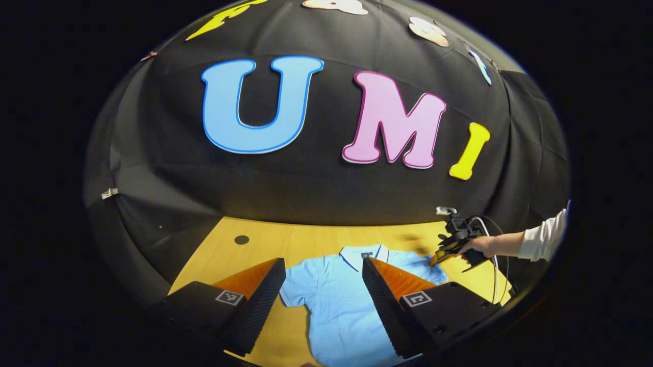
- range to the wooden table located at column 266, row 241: 19.9 in.
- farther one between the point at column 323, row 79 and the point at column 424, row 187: The point at column 424, row 187.
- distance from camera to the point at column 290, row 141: 15.3 in.
